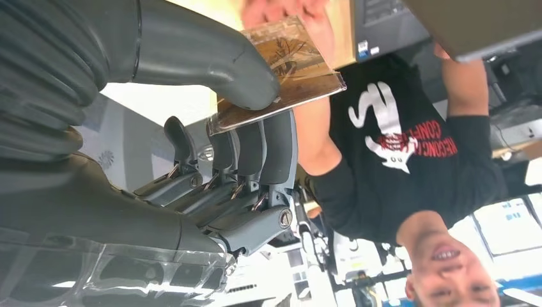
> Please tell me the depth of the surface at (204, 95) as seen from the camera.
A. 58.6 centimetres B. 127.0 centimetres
A. 58.6 centimetres
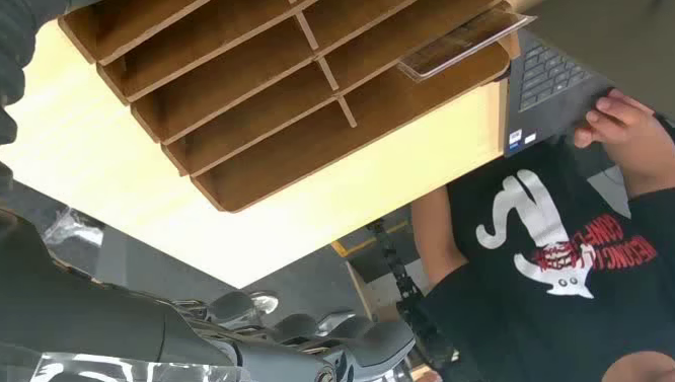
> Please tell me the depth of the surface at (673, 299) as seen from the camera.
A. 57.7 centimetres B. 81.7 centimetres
B. 81.7 centimetres
